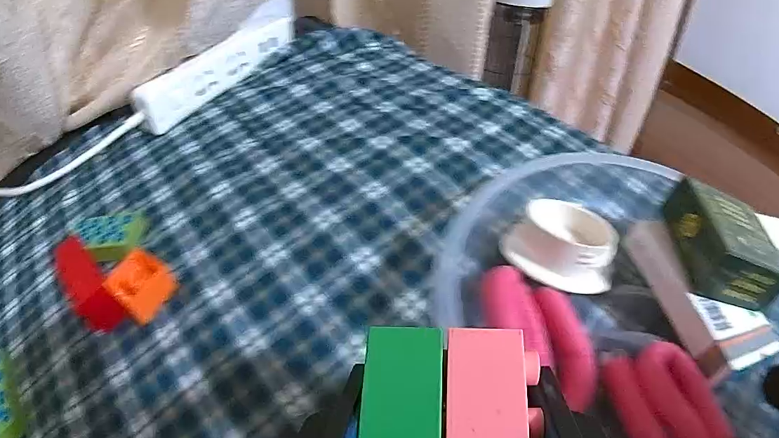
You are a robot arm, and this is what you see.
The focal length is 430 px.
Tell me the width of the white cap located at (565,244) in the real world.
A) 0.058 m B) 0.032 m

A) 0.058 m

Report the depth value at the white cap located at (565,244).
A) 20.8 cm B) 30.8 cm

A) 20.8 cm

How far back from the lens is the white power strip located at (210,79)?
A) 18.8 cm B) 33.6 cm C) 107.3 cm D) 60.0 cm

B) 33.6 cm

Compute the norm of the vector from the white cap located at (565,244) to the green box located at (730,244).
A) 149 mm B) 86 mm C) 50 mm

B) 86 mm

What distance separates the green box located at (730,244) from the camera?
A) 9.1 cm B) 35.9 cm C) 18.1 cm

C) 18.1 cm

